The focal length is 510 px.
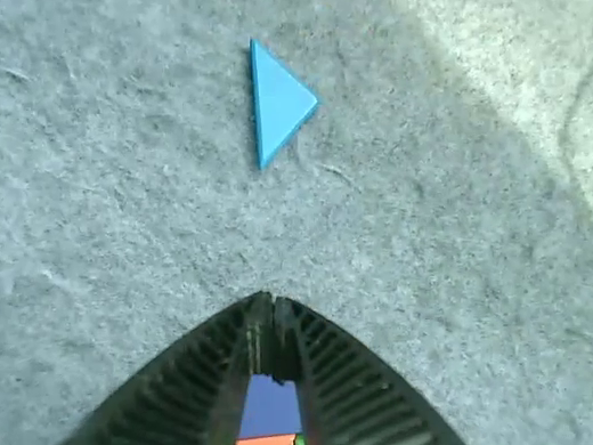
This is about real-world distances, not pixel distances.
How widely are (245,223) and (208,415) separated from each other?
11.4 centimetres

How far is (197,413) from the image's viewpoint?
3.46 inches

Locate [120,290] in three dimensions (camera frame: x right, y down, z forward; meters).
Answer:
(-0.066, 0.025, 0.195)

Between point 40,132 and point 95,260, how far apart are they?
51 millimetres

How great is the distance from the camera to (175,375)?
9.6 cm

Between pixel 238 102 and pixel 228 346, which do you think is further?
pixel 238 102

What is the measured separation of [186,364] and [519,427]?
0.535 feet

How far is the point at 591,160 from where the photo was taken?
204mm

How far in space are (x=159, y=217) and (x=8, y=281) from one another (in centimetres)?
5.9

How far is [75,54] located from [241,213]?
8.4 centimetres

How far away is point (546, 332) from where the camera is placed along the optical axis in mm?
205

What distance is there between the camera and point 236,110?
7.66 inches

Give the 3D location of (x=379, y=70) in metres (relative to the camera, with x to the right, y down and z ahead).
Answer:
(0.032, -0.059, 0.198)

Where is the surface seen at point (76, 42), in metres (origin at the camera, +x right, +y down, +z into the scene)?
(-0.081, -0.066, 0.191)

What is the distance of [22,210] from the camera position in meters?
0.192

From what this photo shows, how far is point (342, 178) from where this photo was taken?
19.8cm

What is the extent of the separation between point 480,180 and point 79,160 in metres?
0.154

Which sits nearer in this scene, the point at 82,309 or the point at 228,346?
the point at 228,346

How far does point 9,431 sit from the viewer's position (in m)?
0.195

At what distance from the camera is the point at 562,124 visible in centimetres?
20.3
